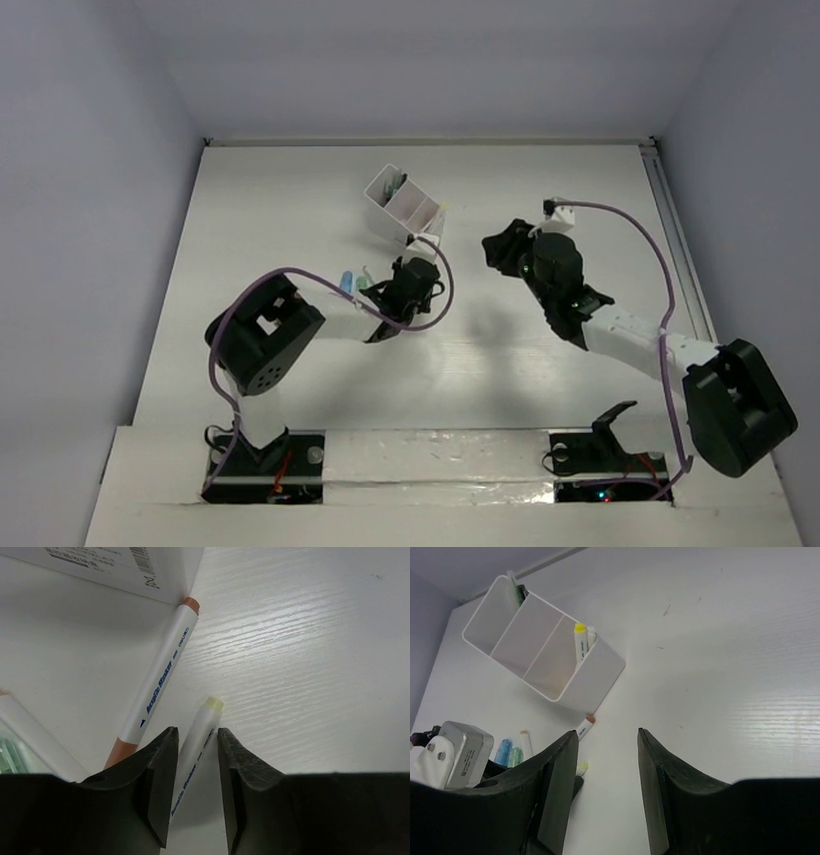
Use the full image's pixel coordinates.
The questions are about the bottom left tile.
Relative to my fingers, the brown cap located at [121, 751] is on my left.
